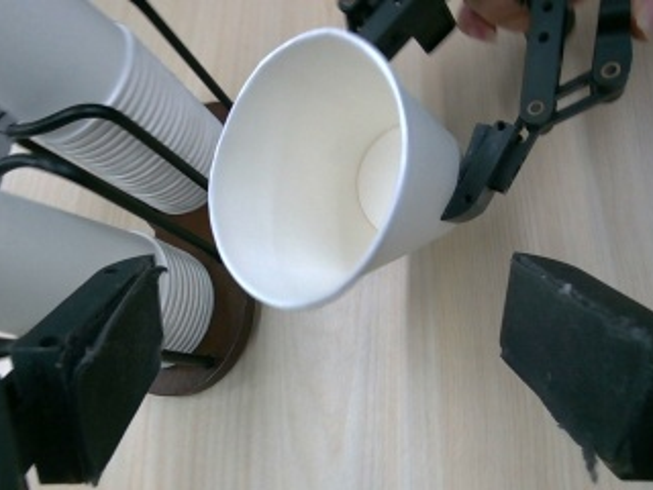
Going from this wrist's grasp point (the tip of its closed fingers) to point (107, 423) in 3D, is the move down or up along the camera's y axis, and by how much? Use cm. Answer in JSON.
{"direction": "down", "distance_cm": 2.2}

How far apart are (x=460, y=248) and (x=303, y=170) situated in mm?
103

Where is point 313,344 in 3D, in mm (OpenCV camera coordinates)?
(-8, 55, 244)

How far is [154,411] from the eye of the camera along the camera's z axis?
0.266 m

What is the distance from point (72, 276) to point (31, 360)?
5.53 inches

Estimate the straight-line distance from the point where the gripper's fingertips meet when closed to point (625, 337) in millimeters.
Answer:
62

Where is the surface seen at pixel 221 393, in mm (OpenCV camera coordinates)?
(-62, 86, 254)

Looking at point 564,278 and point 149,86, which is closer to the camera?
point 564,278

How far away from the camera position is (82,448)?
0.064 meters

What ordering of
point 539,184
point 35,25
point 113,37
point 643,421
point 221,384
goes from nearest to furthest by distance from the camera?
point 643,421 → point 35,25 → point 113,37 → point 539,184 → point 221,384

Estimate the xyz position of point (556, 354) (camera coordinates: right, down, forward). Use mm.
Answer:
(42, 20, 83)

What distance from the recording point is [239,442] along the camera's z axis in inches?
9.48

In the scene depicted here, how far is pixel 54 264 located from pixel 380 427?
0.166 m

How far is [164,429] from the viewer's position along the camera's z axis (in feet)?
0.851

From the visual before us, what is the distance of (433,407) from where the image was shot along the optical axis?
213 millimetres

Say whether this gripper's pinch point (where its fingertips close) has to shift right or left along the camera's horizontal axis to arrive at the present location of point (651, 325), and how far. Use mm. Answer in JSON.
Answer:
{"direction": "right", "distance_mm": 46}

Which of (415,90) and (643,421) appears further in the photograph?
(415,90)

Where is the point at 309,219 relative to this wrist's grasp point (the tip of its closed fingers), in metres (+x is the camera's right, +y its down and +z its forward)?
(-0.009, -0.018, 0.067)

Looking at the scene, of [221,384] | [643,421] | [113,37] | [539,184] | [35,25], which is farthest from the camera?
[221,384]

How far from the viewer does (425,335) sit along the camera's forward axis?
8.87 inches

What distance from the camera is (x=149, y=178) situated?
0.812ft

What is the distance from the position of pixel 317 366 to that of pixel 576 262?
5.38 inches

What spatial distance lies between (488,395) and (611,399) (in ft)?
0.480

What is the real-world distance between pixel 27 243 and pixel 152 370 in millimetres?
115

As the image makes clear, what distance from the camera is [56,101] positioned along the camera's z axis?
192 millimetres

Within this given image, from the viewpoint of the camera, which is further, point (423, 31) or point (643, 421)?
point (423, 31)

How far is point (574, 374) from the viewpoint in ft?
0.259
